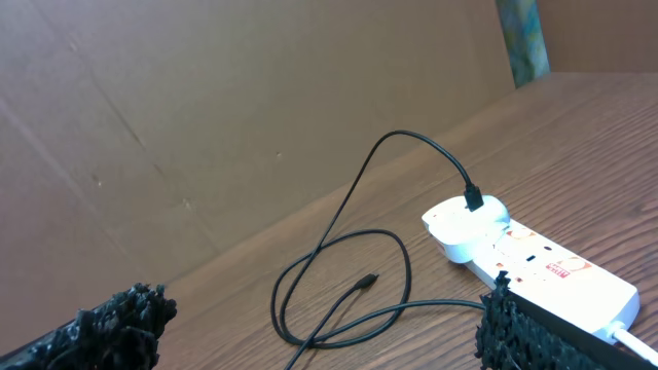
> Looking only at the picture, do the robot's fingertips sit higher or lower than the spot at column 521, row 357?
higher
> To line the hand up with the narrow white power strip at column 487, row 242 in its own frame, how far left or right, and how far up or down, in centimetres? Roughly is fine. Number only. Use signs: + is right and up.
(+15, -10)
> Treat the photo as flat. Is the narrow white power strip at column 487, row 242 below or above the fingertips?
above
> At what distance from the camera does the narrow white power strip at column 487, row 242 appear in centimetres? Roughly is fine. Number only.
30
